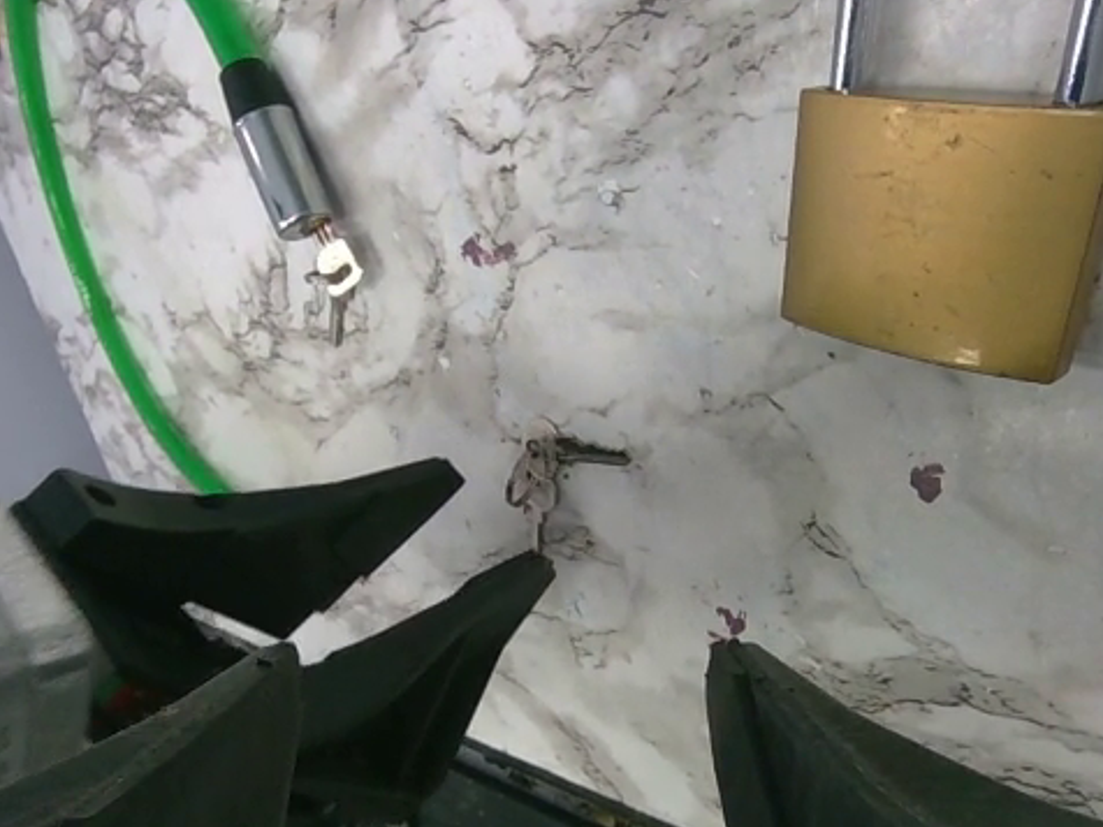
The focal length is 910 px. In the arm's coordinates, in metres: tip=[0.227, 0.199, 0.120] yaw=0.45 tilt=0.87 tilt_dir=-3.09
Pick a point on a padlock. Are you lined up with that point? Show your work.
Padlock: pixel (951, 221)
Spot straight below the gripper: (857, 453)
Gap right in the image ≈ 0.018 m
Gap up in the image ≈ 0.059 m
Image right, in the arm's axes = (cos(yaw), sin(yaw)) = (cos(0.45), sin(0.45)) = (0.900, 0.435)
Image up, in the arm's axes = (-sin(yaw), cos(yaw)) = (-0.435, 0.900)
Move = gap right · image right + gap up · image up = 0.018 · (0.900, 0.435) + 0.059 · (-0.435, 0.900) = (-0.009, 0.061) m
New position = tip + move = (0.227, 0.199) + (-0.009, 0.061) = (0.218, 0.260) m
Distance to move = √((-0.009)² + 0.061²) = 0.062 m
Lined up (within 0.02 m)? 0.062 ≥ 0.02, so no
